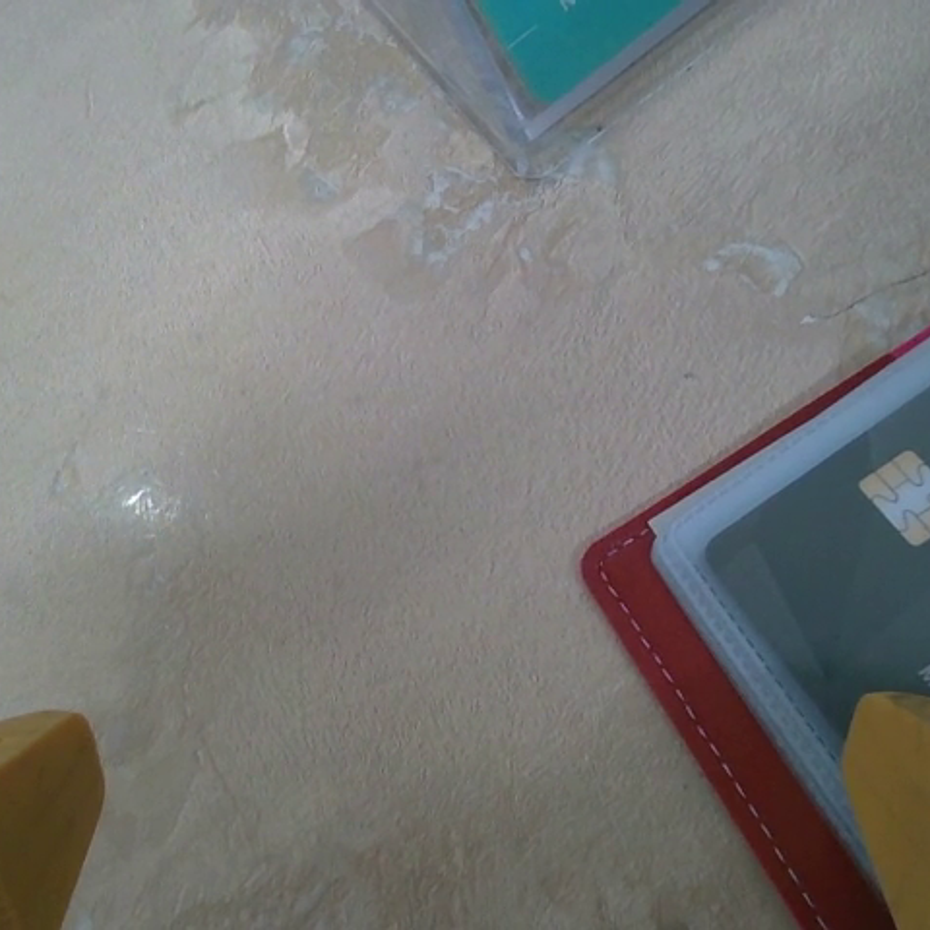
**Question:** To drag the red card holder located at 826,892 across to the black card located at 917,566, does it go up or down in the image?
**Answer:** up

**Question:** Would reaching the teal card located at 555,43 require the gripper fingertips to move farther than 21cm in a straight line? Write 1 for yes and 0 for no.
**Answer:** 0

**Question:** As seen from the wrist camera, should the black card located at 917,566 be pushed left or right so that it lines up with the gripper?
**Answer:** left

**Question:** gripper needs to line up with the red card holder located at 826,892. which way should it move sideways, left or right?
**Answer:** right

